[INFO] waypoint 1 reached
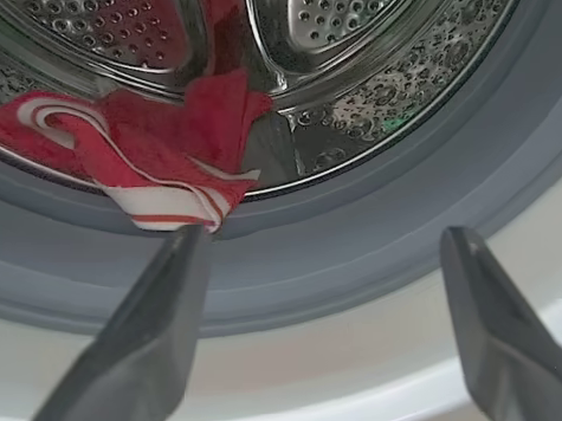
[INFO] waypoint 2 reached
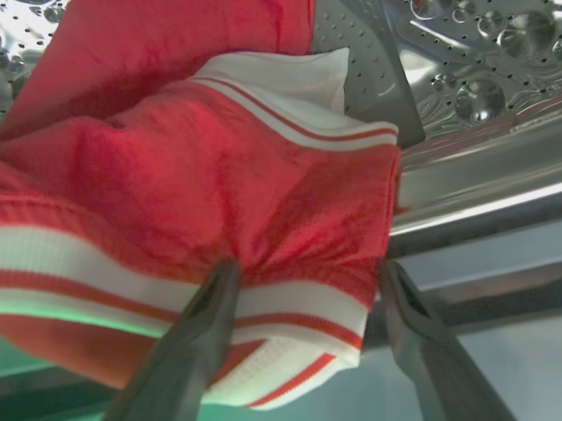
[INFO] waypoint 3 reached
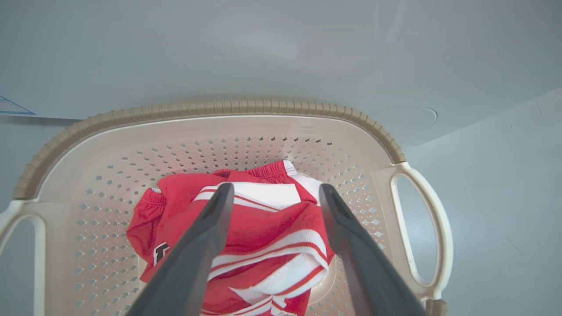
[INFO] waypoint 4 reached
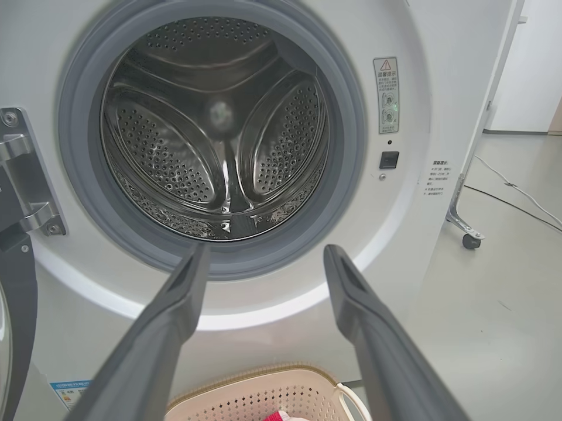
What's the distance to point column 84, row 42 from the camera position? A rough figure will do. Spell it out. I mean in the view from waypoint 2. Twenty centimetres
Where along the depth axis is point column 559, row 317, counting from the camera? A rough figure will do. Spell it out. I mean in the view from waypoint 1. Twenty-four centimetres
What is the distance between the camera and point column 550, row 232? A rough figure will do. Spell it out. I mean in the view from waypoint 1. Twenty-two centimetres
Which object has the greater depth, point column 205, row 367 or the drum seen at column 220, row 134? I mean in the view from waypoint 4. Point column 205, row 367
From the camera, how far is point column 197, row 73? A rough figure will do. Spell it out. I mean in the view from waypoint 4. Thirty-one centimetres
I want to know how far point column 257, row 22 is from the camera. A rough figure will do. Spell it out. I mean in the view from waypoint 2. Twenty-one centimetres
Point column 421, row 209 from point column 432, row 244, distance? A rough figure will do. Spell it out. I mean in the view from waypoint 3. Seven centimetres
